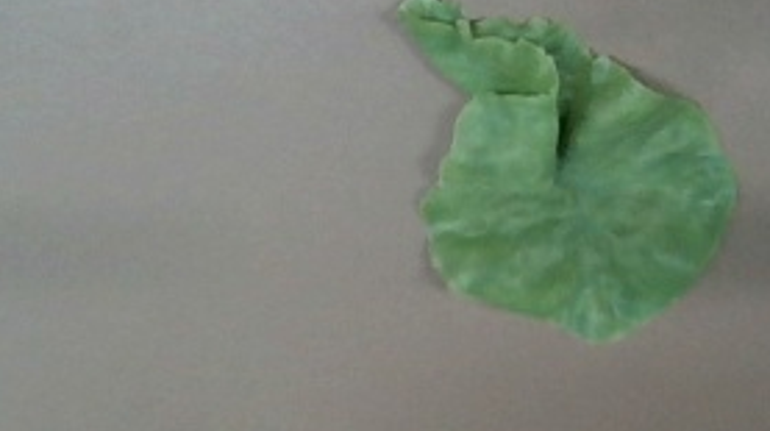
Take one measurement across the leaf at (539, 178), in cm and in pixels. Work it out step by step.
True size ~ 10.2 cm
Edge pixels: (495, 303), (586, 52)
Size in pixels = sqrt((586 - 495)**2 + (303 - 52)**2) = 267 px
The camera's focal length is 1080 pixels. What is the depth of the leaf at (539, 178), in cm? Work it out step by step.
Distance from the camera = focal length * true size / size in pixels = 1080 * 10.2 / 267 = 41.3 cm
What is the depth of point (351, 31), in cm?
39.5
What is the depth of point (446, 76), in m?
0.398
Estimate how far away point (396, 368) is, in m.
0.430
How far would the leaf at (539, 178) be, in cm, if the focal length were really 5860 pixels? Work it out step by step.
Distance from the camera = focal length * true size / size in pixels = 5860 * 10.2 / 267 = 223.9 cm
